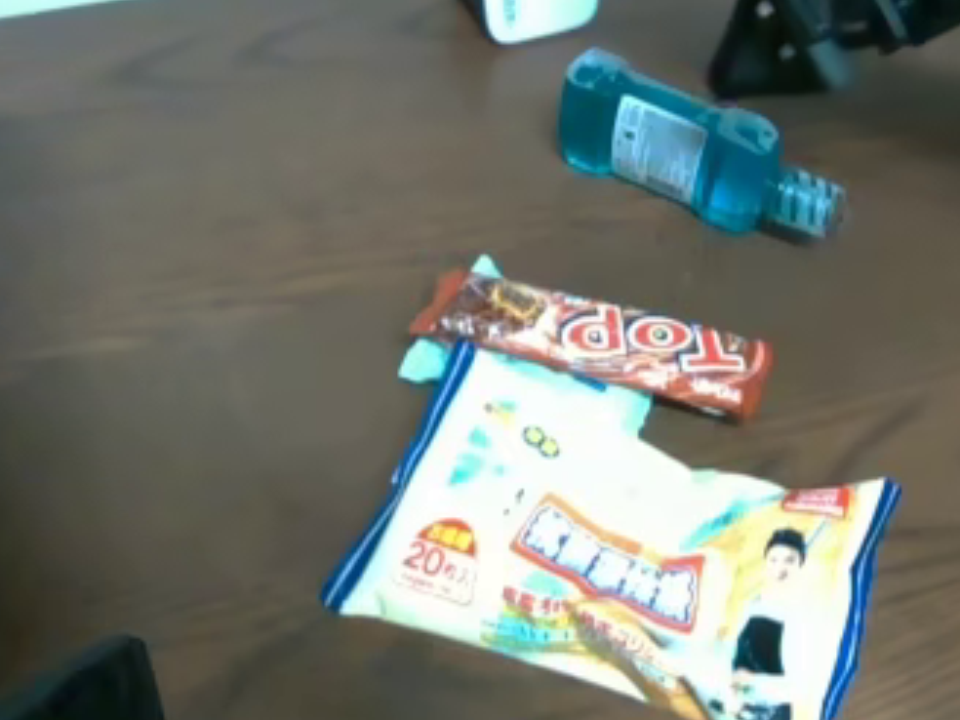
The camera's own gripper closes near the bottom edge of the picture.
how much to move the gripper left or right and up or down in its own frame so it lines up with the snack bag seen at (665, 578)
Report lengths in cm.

right 2.6 / down 18.7

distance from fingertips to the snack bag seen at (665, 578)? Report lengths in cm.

31.1

